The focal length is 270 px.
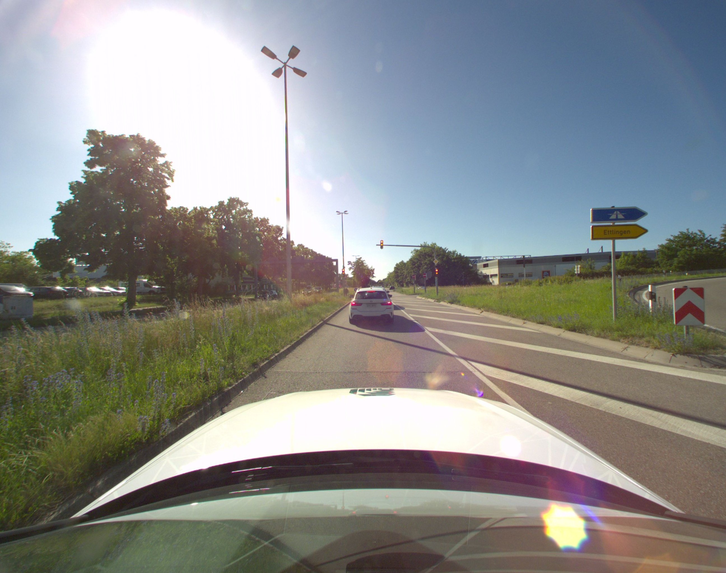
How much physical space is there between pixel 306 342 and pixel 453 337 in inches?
163

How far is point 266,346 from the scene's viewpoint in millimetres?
5929

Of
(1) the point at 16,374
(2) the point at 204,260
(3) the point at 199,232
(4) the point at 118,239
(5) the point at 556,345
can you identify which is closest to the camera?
(1) the point at 16,374

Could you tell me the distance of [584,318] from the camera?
896 centimetres

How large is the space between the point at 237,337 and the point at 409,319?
7364 mm

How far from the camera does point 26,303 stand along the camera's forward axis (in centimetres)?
1740

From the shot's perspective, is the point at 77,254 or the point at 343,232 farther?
the point at 343,232

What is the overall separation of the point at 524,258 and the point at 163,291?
83.6 metres

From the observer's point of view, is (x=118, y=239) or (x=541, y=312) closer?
(x=541, y=312)

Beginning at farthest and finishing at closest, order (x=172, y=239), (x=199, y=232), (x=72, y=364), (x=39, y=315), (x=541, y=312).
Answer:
1. (x=199, y=232)
2. (x=172, y=239)
3. (x=39, y=315)
4. (x=541, y=312)
5. (x=72, y=364)

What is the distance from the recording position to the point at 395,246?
90.2 ft

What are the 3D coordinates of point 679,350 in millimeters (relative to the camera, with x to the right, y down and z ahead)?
(5991, 1248, 5224)

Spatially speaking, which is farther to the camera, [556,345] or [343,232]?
[343,232]

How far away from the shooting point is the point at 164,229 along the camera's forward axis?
87.3ft

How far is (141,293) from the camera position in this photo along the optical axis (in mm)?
38199

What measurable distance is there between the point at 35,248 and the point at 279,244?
146 feet

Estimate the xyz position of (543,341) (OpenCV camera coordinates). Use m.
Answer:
(4.63, 1.47, 7.17)

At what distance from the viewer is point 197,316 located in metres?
6.85

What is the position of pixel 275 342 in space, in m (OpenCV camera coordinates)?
(-2.22, 1.36, 6.51)

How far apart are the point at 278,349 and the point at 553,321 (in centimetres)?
849

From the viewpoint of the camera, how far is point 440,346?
6.67m

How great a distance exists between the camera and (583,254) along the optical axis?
229 ft

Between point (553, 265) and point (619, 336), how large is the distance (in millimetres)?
80185
